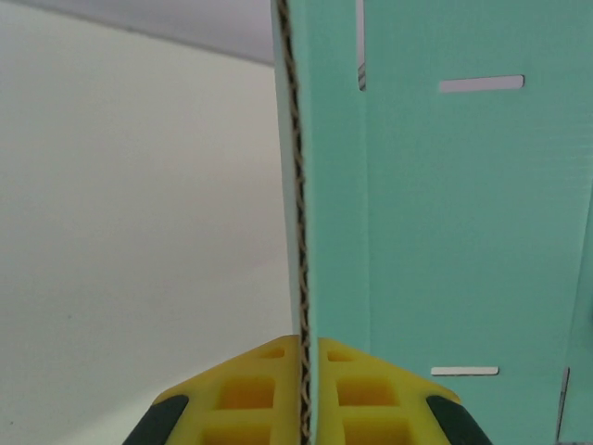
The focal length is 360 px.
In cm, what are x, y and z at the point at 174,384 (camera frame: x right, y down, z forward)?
(-8.5, 11.6, 25.9)

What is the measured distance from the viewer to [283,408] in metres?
0.060

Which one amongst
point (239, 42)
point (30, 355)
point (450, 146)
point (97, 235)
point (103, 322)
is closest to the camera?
point (450, 146)

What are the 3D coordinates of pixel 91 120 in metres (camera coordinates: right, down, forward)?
(-0.185, -0.094, 0.330)

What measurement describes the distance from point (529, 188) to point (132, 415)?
26.1cm

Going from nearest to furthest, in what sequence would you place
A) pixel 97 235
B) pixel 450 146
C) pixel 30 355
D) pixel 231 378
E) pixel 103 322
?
pixel 231 378, pixel 450 146, pixel 30 355, pixel 103 322, pixel 97 235

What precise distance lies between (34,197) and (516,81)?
307mm

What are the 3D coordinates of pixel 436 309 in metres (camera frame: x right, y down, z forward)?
(0.068, 0.041, 0.172)

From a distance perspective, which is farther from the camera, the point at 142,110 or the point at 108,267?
the point at 142,110

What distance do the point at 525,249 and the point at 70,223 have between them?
0.293 m

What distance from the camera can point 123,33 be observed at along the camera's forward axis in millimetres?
418

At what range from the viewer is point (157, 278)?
0.292 m

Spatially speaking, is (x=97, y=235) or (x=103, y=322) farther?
(x=97, y=235)

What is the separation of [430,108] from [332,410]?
0.421ft

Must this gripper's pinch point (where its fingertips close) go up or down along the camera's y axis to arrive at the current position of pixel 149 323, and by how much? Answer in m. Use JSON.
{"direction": "down", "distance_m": 0.040}

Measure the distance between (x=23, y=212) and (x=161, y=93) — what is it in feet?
0.690

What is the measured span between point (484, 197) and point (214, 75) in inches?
16.85

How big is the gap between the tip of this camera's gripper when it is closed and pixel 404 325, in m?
0.098

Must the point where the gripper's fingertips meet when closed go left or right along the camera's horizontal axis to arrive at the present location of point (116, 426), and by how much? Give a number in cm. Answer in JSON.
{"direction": "left", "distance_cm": 11.3}

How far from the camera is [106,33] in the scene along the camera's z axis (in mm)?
400

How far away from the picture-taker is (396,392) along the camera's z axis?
0.211 feet

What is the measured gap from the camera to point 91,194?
29.4 cm

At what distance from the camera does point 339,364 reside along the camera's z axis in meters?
0.074

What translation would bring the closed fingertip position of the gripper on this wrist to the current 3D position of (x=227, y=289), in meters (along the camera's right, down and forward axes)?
(-0.062, 0.026, 0.235)

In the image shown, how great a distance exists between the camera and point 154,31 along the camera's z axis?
1.495 ft

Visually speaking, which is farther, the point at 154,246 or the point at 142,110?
the point at 142,110

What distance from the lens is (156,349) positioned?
0.263 metres
